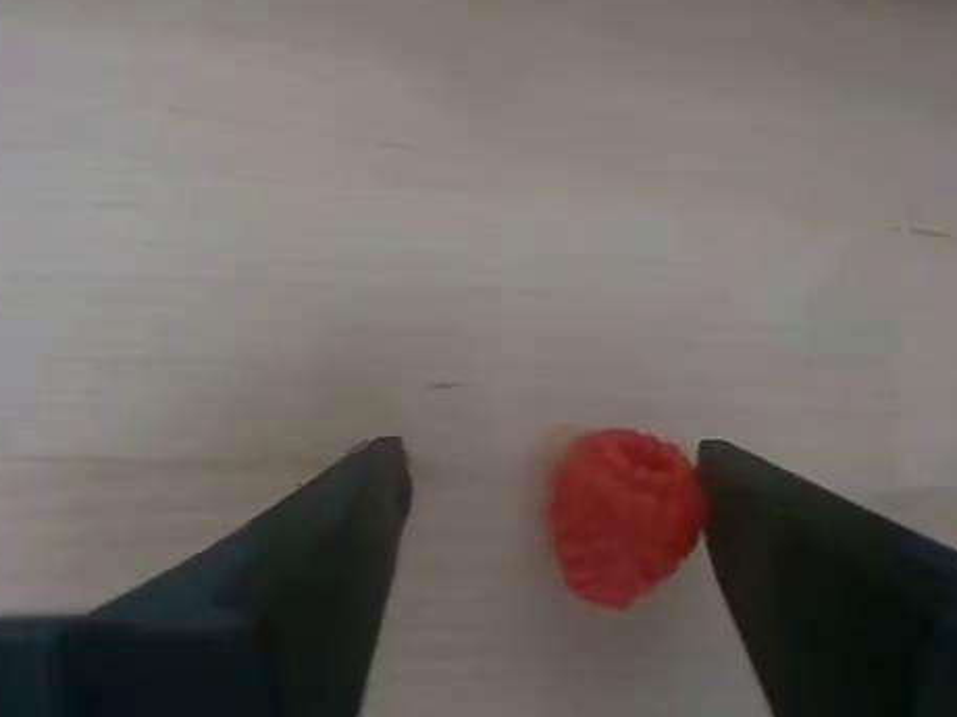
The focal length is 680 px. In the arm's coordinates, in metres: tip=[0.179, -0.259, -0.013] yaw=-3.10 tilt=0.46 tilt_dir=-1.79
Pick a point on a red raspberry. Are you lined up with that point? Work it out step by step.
Red raspberry: pixel (629, 499)
Going straight down, the gripper lands at: (569, 479)
Offset right in the image ≈ 0.008 m
Offset up in the image ≈ -0.002 m
Image right, in the arm's axes = (cos(yaw), sin(yaw)) = (cos(-3.10), sin(-3.10)) = (-0.999, -0.042)
Image up, in the arm's axes = (-sin(yaw), cos(yaw)) = (0.042, -0.999)
Move = offset right × image right + offset up × image up = 0.008 × (-0.999, -0.042) + (-0.002) × (0.042, -0.999) = (-0.008, 0.002) m
Goal = tip + move = (0.179, -0.259) + (-0.008, 0.002) = (0.171, -0.257) m
Distance to move = √((-0.008)² + 0.002²) = 0.008 m
Lined up (within 0.02 m)? 0.008 < 0.02, so yes
